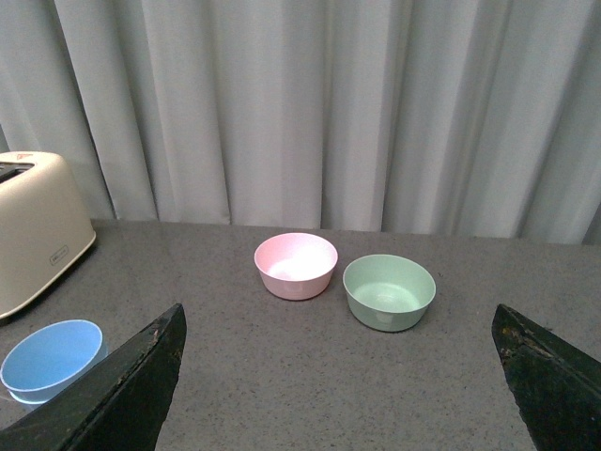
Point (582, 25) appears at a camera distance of 0.503 meters.
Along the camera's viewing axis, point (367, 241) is 0.664 meters out.
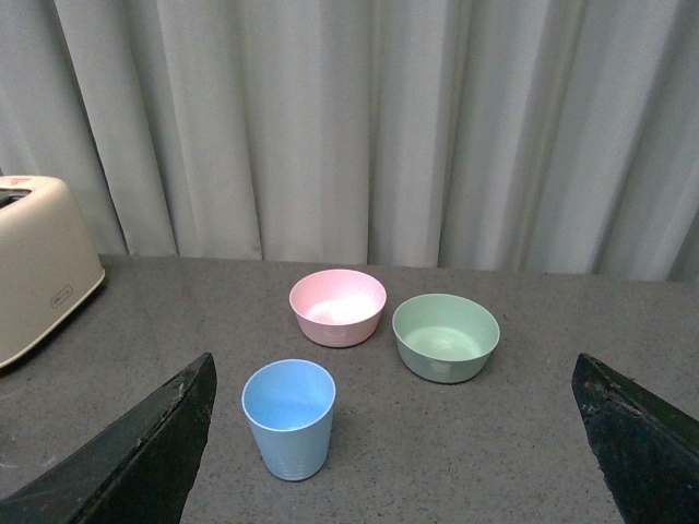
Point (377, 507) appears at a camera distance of 0.358 meters.
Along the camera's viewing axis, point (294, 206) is 0.666 meters out.
